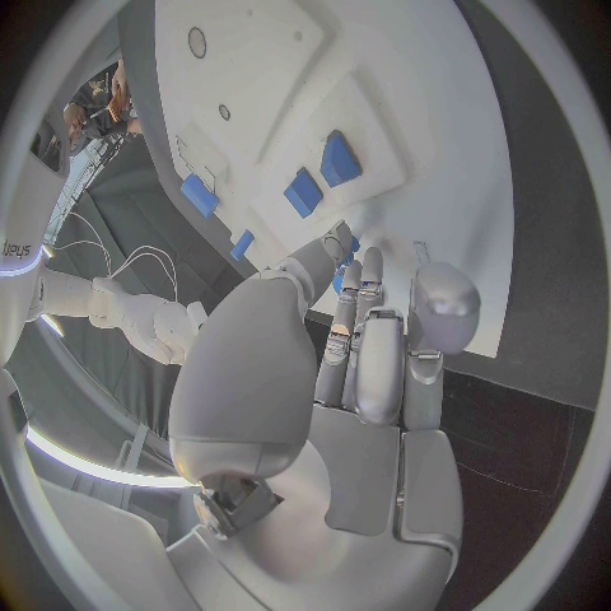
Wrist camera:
> In the real world, how wide is the blue block at (304, 194)?
About 0.8 in.
